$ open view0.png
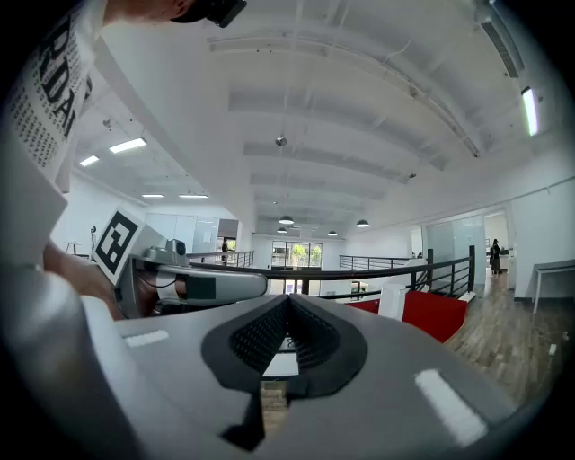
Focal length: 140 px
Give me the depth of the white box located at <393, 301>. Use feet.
1.7
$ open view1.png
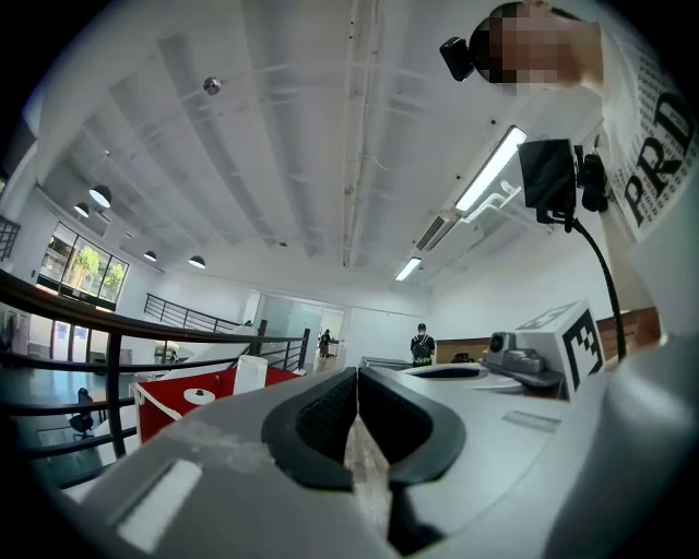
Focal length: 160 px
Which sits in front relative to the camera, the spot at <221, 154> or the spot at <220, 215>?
spot at <221, 154>
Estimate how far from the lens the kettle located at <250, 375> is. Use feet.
1.8
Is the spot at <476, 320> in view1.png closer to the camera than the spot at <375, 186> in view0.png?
yes
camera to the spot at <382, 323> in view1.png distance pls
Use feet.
15.8
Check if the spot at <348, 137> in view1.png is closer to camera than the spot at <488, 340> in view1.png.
yes
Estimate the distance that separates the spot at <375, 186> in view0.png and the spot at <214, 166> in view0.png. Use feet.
17.2
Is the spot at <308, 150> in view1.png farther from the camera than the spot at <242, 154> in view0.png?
no
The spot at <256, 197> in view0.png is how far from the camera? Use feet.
20.0
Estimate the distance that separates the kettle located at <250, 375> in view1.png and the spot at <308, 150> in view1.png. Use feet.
9.1
